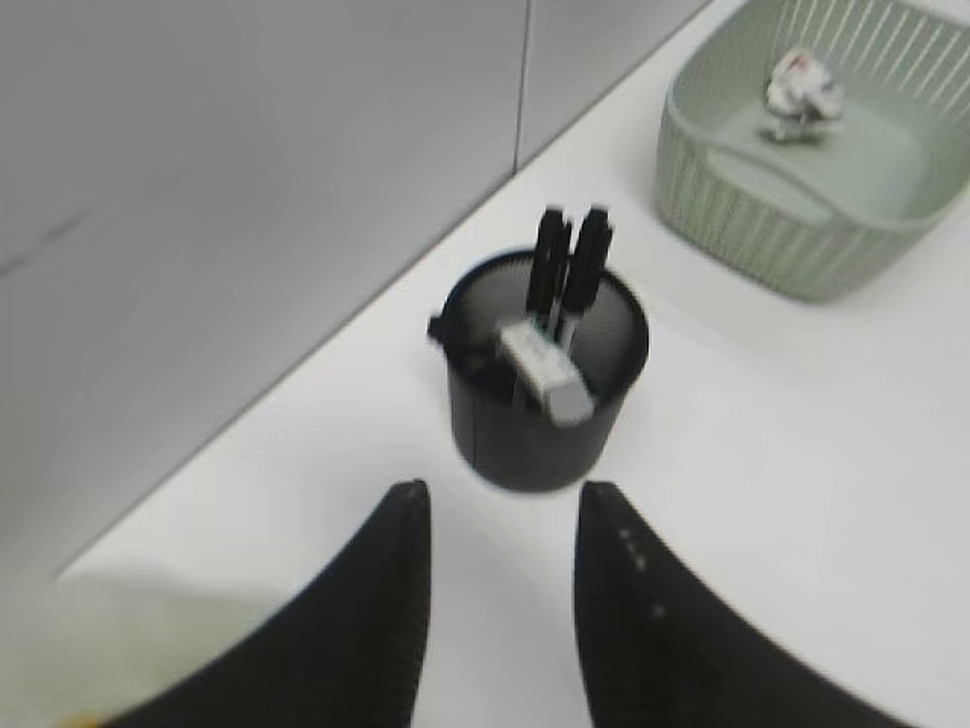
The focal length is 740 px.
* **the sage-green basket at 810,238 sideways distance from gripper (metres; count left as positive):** -0.153
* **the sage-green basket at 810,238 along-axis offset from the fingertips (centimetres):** 25.8
